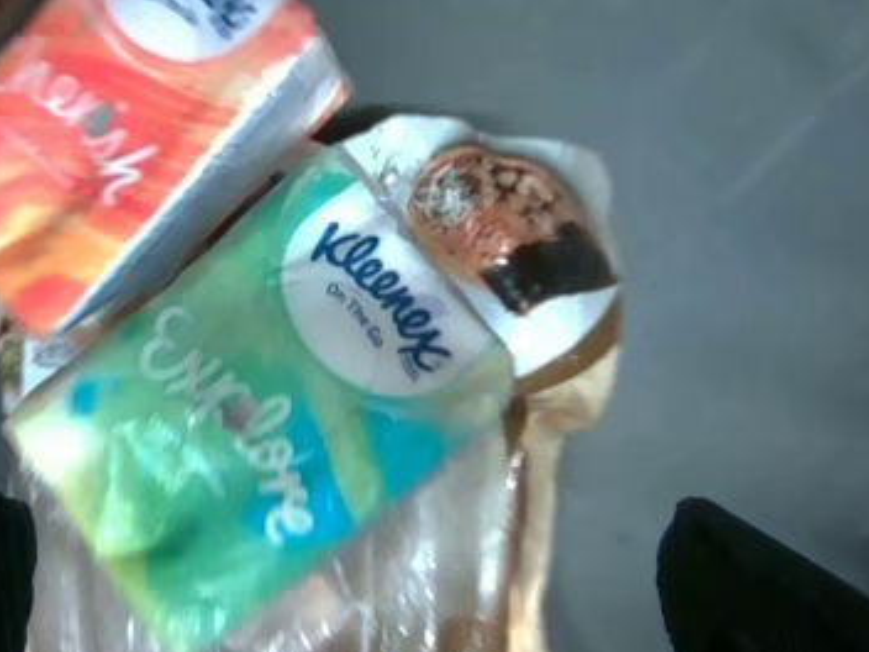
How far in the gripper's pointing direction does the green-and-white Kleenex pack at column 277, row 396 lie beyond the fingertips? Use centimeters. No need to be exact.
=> Approx. 4cm.
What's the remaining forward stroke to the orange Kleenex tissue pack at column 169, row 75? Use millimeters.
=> Approx. 77mm.
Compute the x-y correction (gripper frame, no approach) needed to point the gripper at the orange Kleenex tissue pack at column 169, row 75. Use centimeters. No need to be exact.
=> 3cm to the left, then 4cm up.
